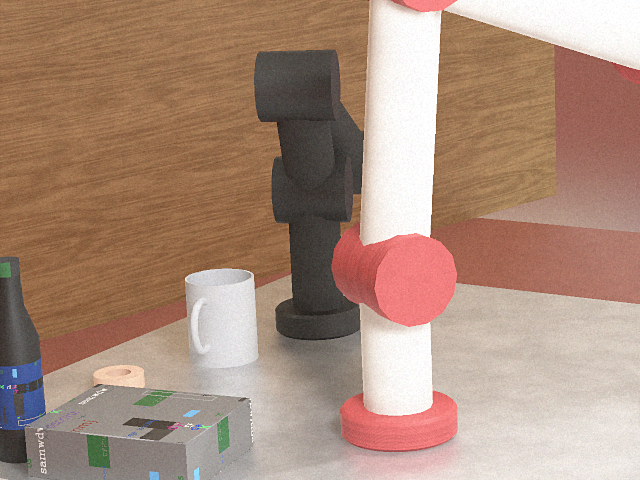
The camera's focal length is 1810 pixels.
what is distance of the mug @ (221, 318) to the camera
(Unit: m) Tell me briefly. Answer: Maybe 2.36m.
dist point (449, 261) to the box @ (139, 435), in m? Tell me briefly. Answer: I get 0.39m.
How far away from the viewer does the box @ (139, 435) sit, in m? Tell me briefly. Answer: That's 1.95m.
